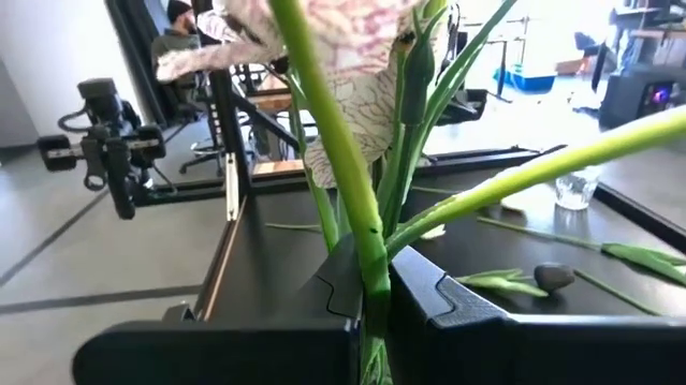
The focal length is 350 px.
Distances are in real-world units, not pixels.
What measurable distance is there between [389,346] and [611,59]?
15.318 feet

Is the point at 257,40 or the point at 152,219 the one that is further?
the point at 152,219

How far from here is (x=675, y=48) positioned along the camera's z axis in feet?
9.438

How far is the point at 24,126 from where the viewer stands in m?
3.553

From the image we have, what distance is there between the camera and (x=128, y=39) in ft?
11.968

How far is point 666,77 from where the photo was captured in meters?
2.765

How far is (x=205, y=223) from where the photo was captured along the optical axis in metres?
2.343

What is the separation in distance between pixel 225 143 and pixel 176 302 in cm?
123.2

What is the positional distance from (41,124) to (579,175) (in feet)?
15.420

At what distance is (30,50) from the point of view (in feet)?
10.870

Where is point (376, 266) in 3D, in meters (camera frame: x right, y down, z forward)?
(0.008, 0.018, 0.085)

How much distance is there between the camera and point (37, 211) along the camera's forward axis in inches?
104.74

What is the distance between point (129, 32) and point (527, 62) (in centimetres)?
468.4

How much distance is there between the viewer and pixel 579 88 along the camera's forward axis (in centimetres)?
418.2

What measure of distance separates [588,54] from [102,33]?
5.569 meters

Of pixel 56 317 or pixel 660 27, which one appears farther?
pixel 660 27

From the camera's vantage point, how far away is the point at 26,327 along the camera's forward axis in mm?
1586

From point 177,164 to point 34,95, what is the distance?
1.799 m

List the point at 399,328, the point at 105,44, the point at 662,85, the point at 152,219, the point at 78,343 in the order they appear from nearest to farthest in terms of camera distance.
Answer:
1. the point at 399,328
2. the point at 78,343
3. the point at 152,219
4. the point at 662,85
5. the point at 105,44

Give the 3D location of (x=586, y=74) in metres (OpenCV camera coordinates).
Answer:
(3.143, -1.524, 4.461)

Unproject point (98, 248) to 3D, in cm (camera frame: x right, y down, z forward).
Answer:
(-151.9, 34.6, 213.7)

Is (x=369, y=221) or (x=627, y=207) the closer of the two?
(x=369, y=221)

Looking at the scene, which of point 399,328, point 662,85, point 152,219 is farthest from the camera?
point 662,85
